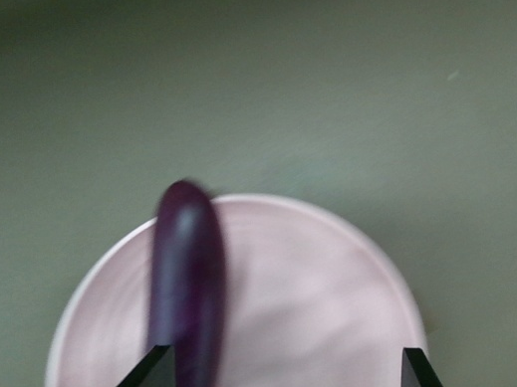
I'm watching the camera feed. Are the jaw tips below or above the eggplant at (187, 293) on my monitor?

below

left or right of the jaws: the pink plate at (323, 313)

right

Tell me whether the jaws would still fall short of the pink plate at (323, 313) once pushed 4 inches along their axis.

no

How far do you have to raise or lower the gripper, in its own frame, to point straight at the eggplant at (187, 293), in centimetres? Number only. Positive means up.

2.2

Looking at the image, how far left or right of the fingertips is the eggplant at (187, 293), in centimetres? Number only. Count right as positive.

-4.8

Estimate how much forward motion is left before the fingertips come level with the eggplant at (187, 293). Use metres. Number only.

0.016

